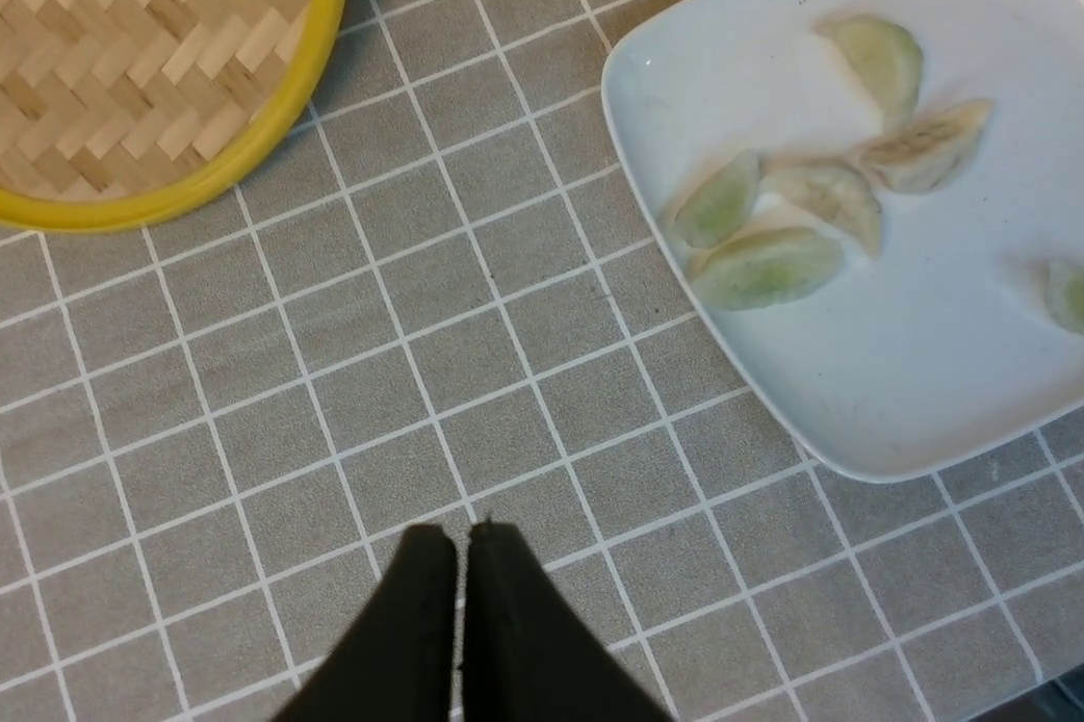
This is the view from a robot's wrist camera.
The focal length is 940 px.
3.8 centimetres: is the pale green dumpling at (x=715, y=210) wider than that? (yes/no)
no

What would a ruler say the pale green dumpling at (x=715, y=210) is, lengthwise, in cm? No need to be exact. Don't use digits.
five centimetres

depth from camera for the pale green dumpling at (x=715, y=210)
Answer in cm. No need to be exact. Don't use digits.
forty-one centimetres

